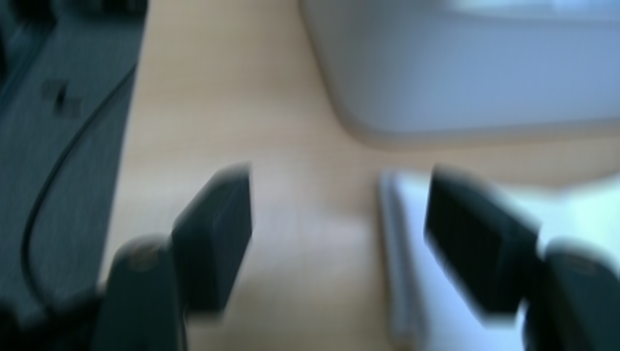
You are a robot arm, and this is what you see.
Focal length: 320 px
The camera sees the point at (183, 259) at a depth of 2.8 inches.
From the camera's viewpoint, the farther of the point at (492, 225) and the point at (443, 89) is the point at (443, 89).
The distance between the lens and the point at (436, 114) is 7.9 inches.
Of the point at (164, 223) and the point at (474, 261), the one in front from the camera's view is the point at (474, 261).
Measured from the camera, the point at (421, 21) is 5.8 inches away.
